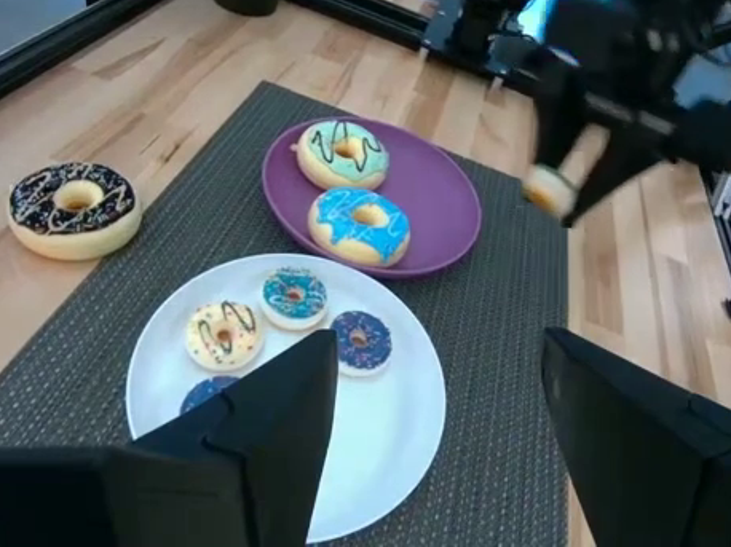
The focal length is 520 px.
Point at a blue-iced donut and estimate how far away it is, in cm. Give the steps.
Position in the image: (363, 332)
Opposite edges: (358, 311), (368, 374)
Span in pixels = sqrt((368 - 358)^2 + (374 - 311)^2) = 64 px
Real span: about 4.7 cm
Distance from the camera = focal length * real span / span in pixels = 520 * 4.7 / 64 = 38.2 cm
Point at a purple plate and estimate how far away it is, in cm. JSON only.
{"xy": [426, 187], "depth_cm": 50.9}
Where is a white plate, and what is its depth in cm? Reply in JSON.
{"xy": [390, 404], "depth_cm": 35.1}
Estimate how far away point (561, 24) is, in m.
0.281
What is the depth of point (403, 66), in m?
0.667
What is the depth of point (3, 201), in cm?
37.3
